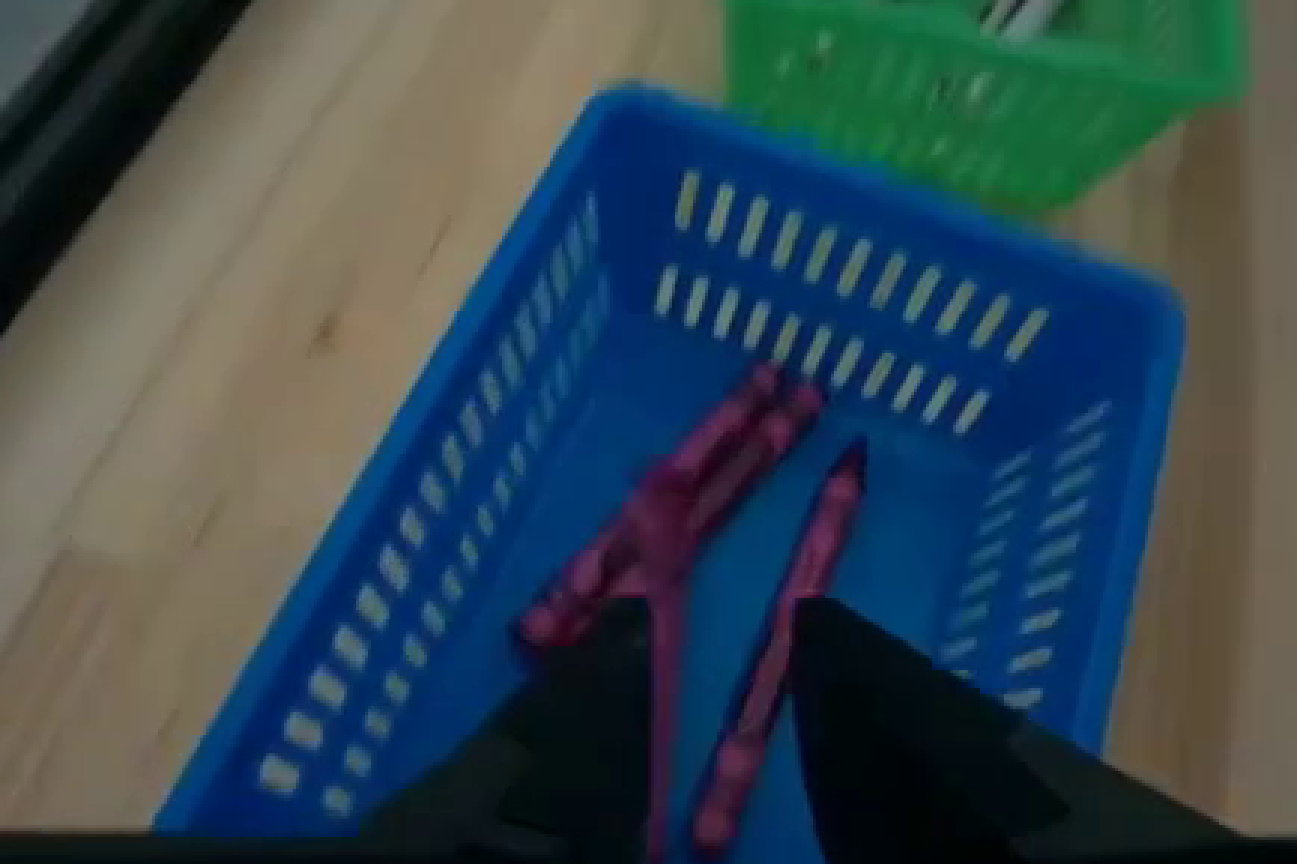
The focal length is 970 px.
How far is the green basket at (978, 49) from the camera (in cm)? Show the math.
Actual size ≈ 10.5 cm
Edges: (727, 73), (1244, 73)
Size in the image = 1244 − 727 = 517 px
Distance = focal length × actual size / size in the image = 970 × 10.5 / 517 = 19.7 cm
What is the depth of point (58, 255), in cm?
22.0
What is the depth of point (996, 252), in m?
0.172
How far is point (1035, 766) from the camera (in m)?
0.066
